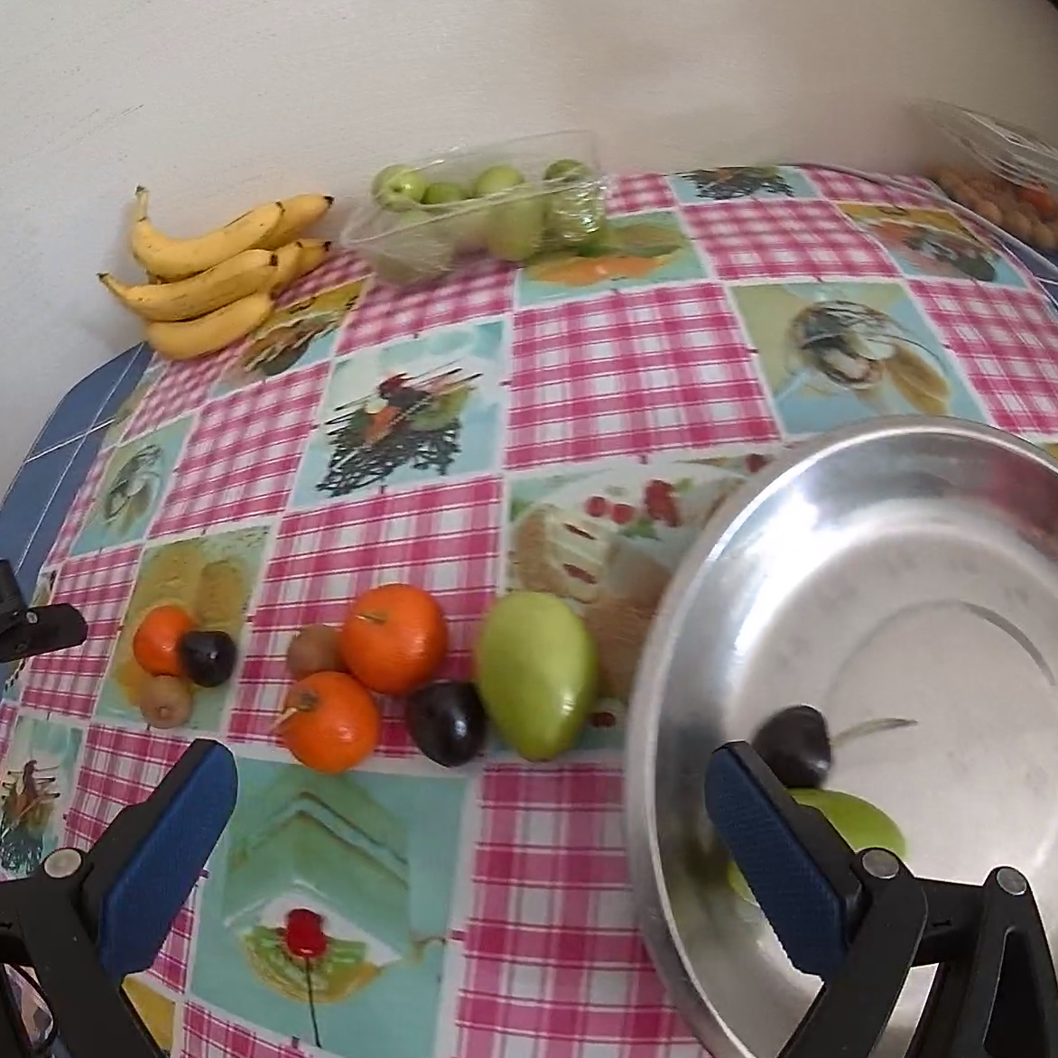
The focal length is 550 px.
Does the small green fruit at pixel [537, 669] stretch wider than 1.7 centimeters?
yep
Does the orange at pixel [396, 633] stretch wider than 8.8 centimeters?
nope
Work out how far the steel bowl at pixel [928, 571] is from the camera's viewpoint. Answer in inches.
5.9
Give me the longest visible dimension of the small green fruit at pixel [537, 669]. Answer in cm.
5.2
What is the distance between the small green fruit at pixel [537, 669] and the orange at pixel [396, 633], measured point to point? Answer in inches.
2.0
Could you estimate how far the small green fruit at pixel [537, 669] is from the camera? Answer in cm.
16.0
